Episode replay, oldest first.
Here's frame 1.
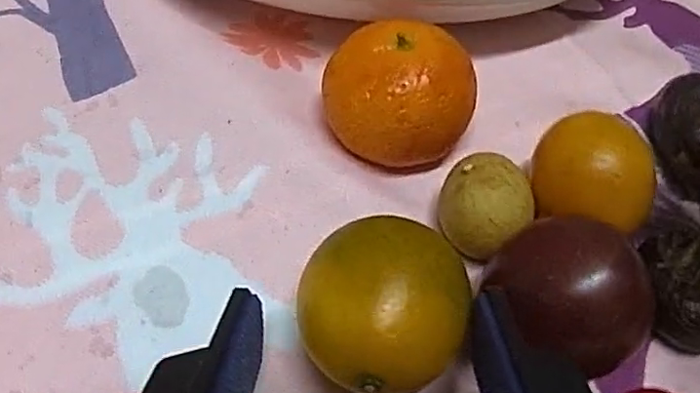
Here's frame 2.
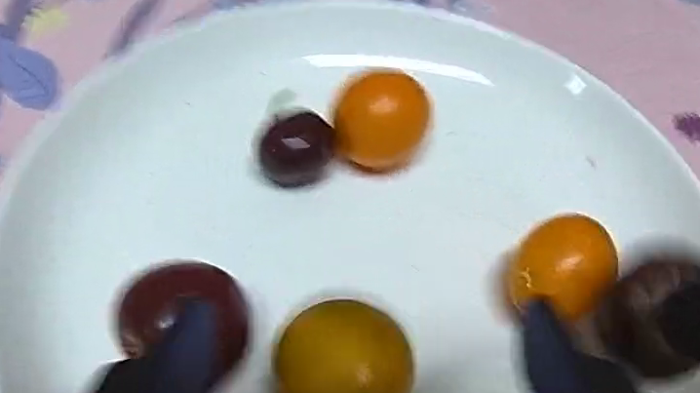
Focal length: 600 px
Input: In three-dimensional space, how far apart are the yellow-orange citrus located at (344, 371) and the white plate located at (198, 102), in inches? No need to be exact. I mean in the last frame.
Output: 5 inches
